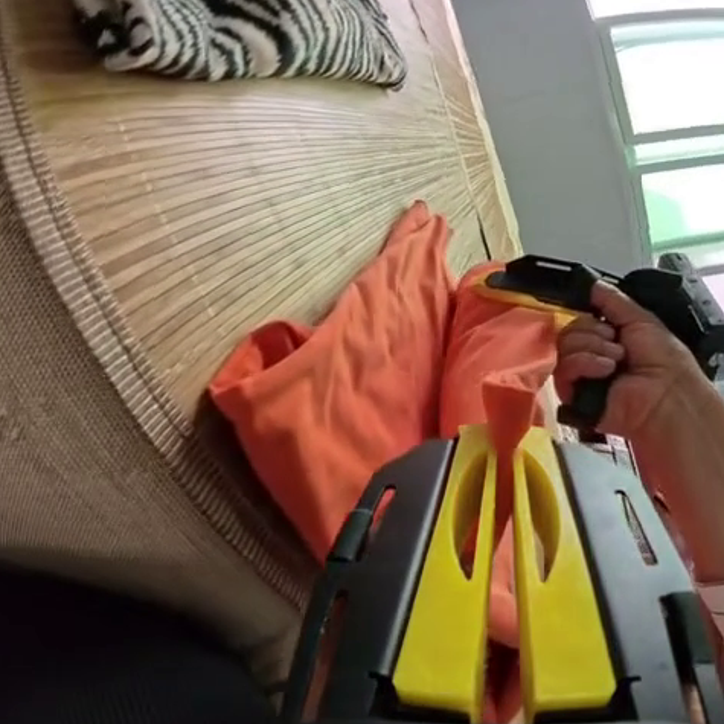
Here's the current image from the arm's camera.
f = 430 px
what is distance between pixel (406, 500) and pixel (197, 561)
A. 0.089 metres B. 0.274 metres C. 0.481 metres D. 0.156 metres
A

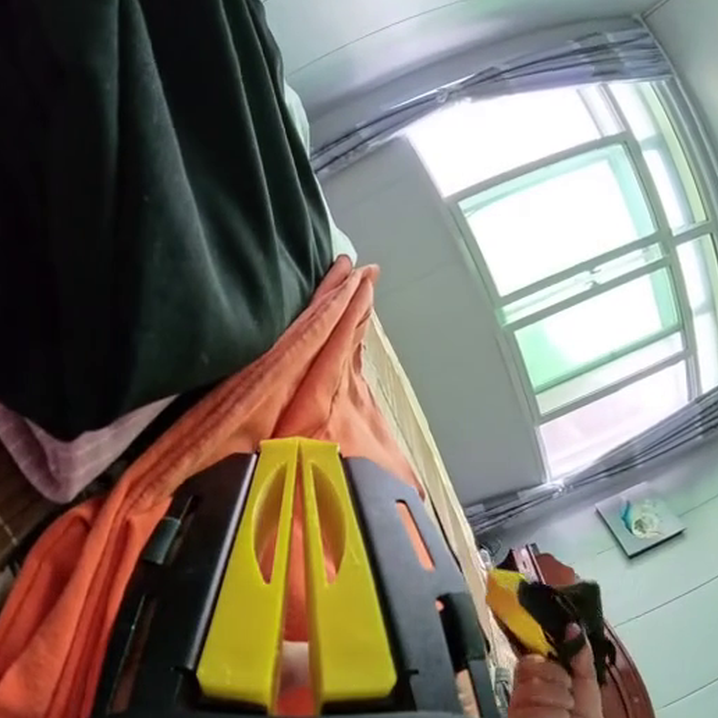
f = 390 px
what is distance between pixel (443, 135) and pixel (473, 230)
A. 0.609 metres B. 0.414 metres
A

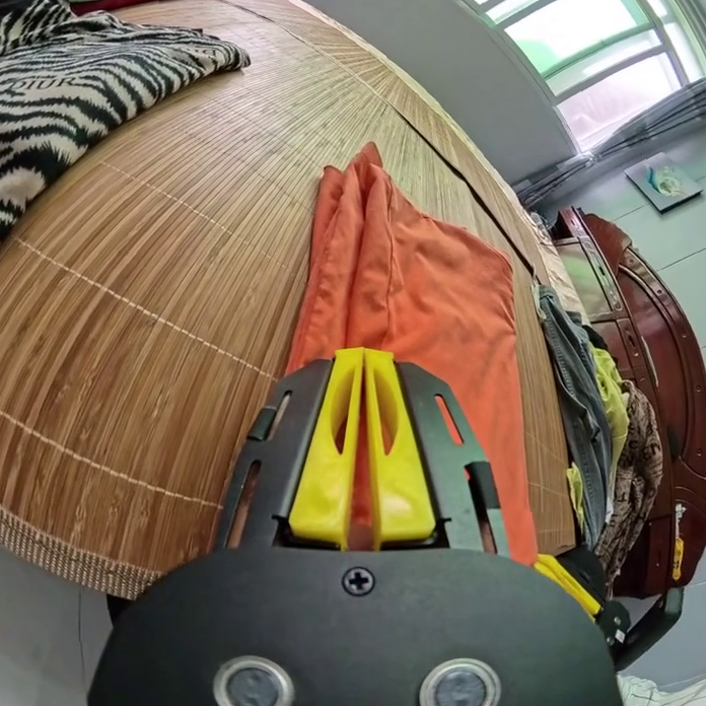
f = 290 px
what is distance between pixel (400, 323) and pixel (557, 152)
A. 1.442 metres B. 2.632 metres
B

